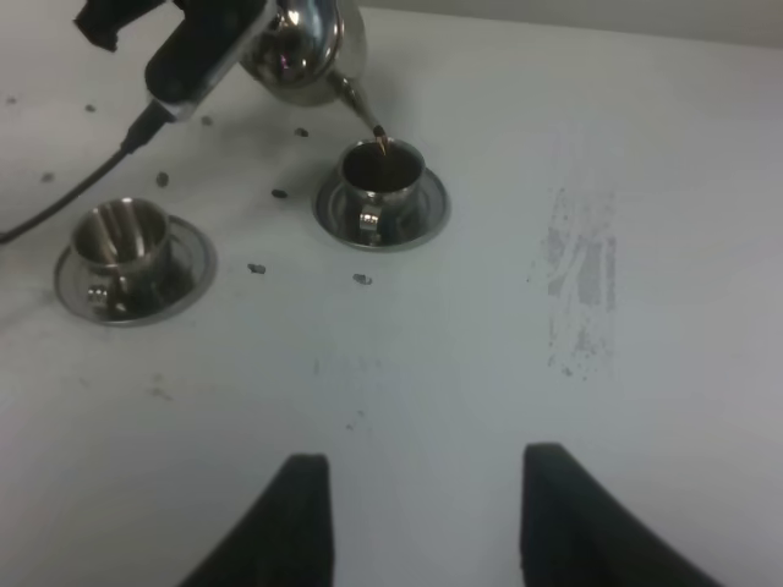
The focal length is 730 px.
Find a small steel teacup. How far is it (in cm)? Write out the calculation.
Location: (120, 239)
Endpoints: (110, 201), (139, 302)
Size in the image = sqrt((139 - 110)**2 + (302 - 201)**2) = 105 px
True size ~ 6.8 cm
Distance = focal length * true size / size in the image = 730 * 6.8 / 105 = 47.3 cm
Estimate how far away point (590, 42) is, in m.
0.666
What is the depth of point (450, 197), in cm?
53.2
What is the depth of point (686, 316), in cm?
46.2
